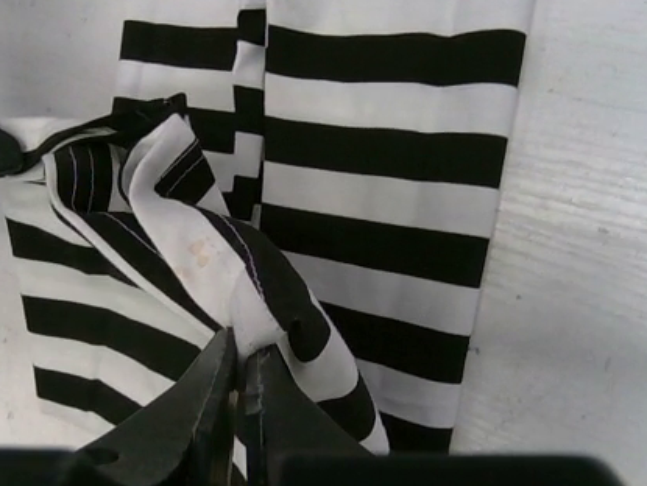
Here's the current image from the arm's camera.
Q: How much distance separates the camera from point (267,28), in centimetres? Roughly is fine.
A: 27 cm.
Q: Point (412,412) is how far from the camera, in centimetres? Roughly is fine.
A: 25 cm.
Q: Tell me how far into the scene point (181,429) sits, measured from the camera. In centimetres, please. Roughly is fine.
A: 8 cm.
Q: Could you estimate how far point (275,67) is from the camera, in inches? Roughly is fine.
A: 11 in.
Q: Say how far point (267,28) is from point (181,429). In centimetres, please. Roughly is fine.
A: 22 cm.
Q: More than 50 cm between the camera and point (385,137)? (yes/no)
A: No.
